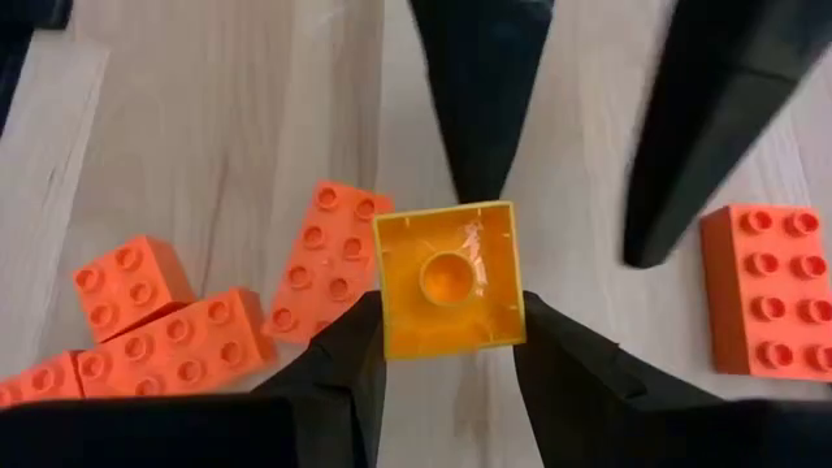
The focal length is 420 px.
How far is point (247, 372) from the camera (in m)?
0.15
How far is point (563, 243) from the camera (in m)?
0.18
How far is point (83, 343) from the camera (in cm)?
17.5
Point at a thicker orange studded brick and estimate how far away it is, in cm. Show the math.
Location: (195, 350)
Endpoints: (84, 390), (260, 326)
Size in pixels = √((260 − 84)² + (390 − 326)²) = 187 px
Real size ≈ 6.6 cm
Distance = focal length × real size / size in pixels = 420 × 6.6 / 187 = 14.8 cm
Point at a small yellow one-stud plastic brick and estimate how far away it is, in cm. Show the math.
Location: (446, 248)
Endpoints: (441, 209), (456, 353)
Size in pixels = √((456 − 441)² + (353 − 209)²) = 145 px
Real size ≈ 3.1 cm
Distance = focal length × real size / size in pixels = 420 × 3.1 / 145 = 9.0 cm
